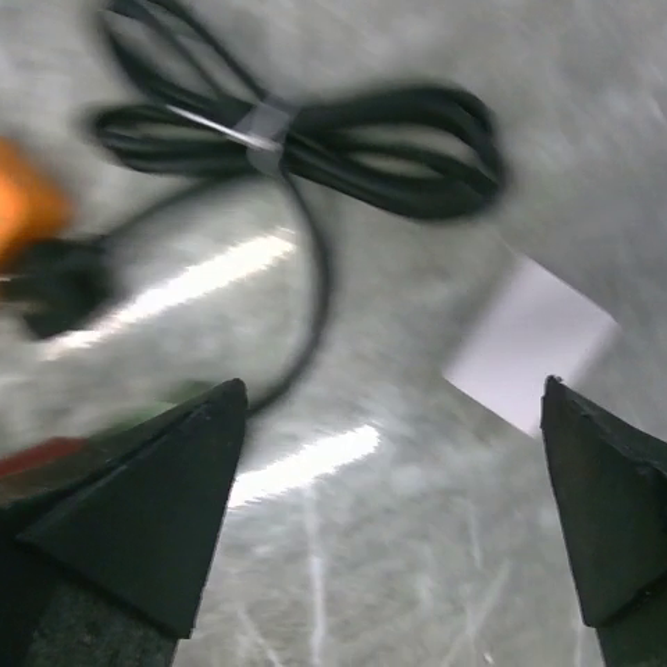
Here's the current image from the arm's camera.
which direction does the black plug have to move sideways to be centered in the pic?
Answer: Right
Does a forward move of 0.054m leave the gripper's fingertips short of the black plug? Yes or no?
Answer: Yes
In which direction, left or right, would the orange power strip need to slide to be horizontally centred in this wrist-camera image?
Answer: Right
